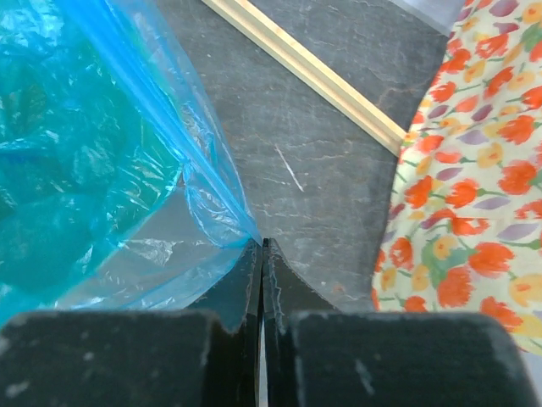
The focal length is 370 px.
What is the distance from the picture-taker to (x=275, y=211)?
462mm

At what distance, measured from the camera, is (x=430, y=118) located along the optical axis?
0.468 m

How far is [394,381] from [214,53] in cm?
48.2

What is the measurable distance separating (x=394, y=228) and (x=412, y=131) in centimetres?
13.5

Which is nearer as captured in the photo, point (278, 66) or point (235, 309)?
point (235, 309)

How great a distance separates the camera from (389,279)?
43.2cm

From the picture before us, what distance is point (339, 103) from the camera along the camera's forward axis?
1.609ft

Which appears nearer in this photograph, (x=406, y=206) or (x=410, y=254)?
(x=410, y=254)

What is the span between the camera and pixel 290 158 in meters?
0.477

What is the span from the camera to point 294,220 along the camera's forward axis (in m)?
0.470

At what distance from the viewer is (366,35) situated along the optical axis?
536 millimetres

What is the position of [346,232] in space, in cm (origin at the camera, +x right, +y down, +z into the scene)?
(10.1, 3.9, 49.1)

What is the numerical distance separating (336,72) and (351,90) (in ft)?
0.208

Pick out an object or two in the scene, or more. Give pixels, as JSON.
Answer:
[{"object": "bag", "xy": [36, 153]}]

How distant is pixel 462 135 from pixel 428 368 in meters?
0.442

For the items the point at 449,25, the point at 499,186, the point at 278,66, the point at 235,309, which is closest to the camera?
the point at 235,309

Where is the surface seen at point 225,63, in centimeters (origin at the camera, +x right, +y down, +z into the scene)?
(-5.7, -17.7, 46.2)

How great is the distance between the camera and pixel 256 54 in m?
0.476
